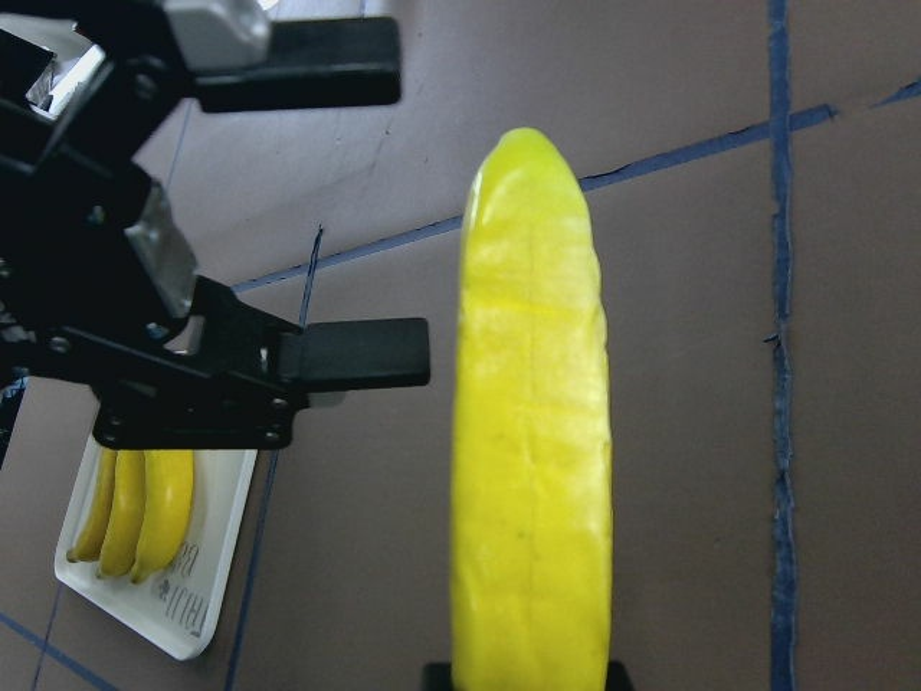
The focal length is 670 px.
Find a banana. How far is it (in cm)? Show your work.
Pixel: (170, 467)
Edges: (144, 515), (188, 520)
Size in pixels = sqrt((188 - 144)^2 + (520 - 515)^2) = 44 px
Physical size: about 4.2 cm
Depth = focal length * physical size / size in pixels = 670 * 4.2 / 44 = 64.0 cm
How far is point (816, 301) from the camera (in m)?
0.298
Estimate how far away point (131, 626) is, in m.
0.613
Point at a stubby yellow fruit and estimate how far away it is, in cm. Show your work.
Pixel: (533, 517)
Edges: (454, 409), (607, 411)
Size in pixels = sqrt((607 - 454)^2 + (411 - 409)^2) = 153 px
Physical size: about 2.9 cm
Depth = focal length * physical size / size in pixels = 670 * 2.9 / 153 = 12.7 cm
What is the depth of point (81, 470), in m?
0.810
